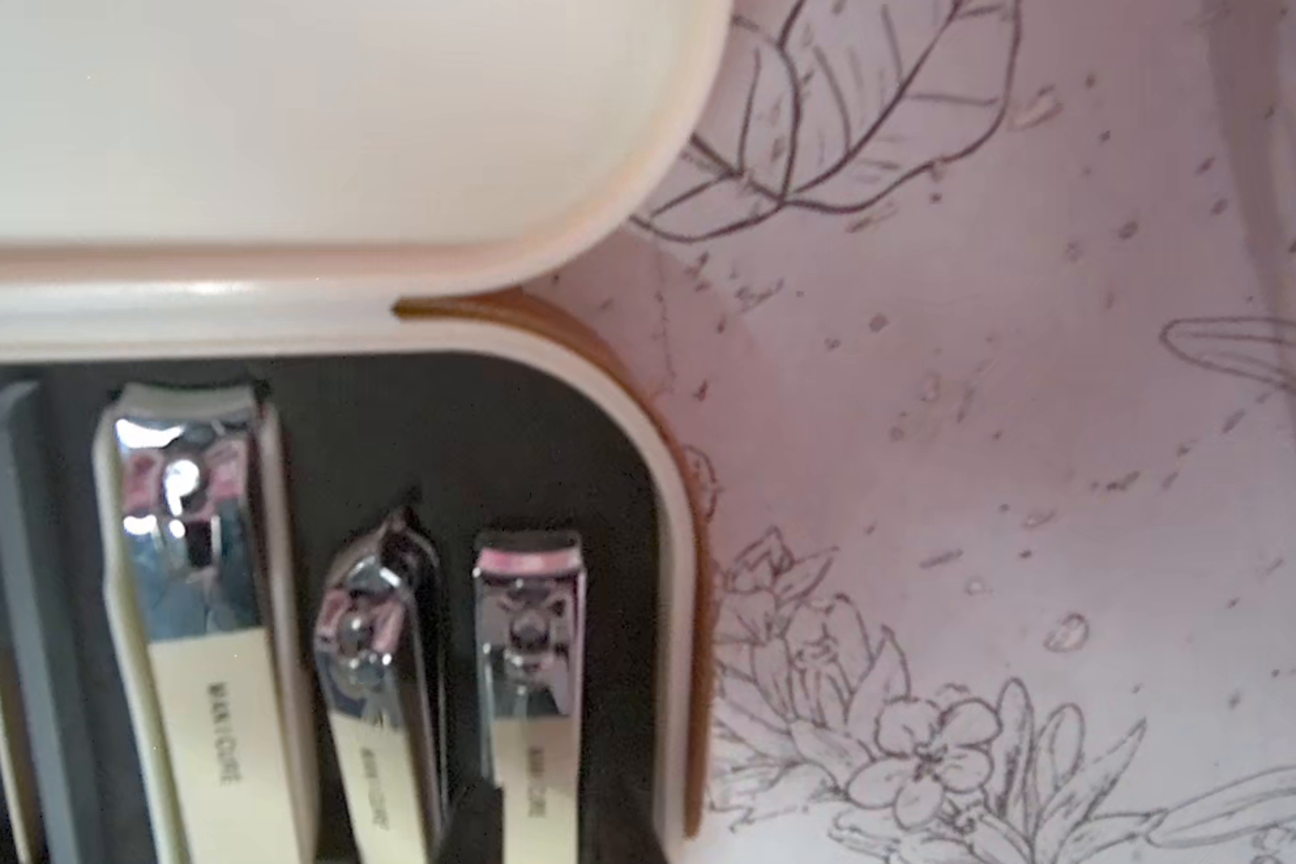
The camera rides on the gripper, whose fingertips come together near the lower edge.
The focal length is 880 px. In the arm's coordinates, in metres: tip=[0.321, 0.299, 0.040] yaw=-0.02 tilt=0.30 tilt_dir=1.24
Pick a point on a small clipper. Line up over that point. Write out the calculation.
Small clipper: pixel (527, 573)
Going straight down, the gripper lands at: (544, 759)
Gap right in the picture ≈ -0.001 m
Gap up in the picture ≈ 0.023 m
Picture right, in the arm's axes = (cos(yaw), sin(yaw)) = (cos(-0.02), sin(-0.02)) = (1.000, -0.020)
Picture up, in the arm's axes = (-sin(yaw), cos(yaw)) = (0.020, 1.000)
Move = gap right × picture right + gap up × picture up = -0.001 × (1.000, -0.020) + 0.023 × (0.020, 1.000) = (-0.001, 0.023) m
New position = tip + move = (0.321, 0.299) + (-0.001, 0.023) = (0.320, 0.322) m
Length of the move = √((-0.001)² + 0.023²) = 0.023 m
Lined up before moving (within 0.02 m)? 0.023 ≥ 0.02, so no
